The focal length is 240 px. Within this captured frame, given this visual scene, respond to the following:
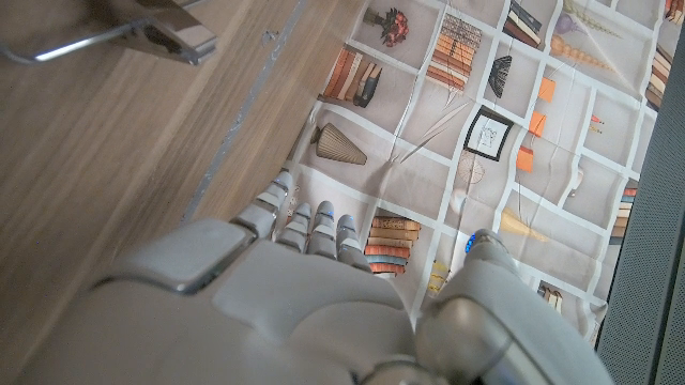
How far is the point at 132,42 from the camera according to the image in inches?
4.31

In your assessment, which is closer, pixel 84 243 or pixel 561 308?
pixel 84 243

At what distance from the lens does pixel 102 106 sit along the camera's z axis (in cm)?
12.3

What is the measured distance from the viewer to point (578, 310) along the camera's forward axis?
59.1 cm

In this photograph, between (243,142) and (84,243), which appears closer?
(84,243)

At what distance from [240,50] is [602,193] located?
86.6 centimetres

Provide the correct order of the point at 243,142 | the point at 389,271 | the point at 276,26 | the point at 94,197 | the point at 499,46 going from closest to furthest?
1. the point at 94,197
2. the point at 276,26
3. the point at 243,142
4. the point at 389,271
5. the point at 499,46

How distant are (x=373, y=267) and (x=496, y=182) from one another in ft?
1.156

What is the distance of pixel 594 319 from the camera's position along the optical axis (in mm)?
583

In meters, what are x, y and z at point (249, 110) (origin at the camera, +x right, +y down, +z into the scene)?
(-0.111, -0.095, 0.272)

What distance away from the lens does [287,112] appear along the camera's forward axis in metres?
0.397

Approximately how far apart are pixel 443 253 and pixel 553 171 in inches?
14.33

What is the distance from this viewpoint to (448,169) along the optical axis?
1.859 feet

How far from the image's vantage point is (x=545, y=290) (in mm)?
588

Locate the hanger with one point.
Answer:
[162,30]

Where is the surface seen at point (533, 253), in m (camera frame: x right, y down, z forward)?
(0.460, 0.122, 0.585)

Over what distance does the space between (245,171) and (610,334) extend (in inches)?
52.09

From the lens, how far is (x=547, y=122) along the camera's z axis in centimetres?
61.4
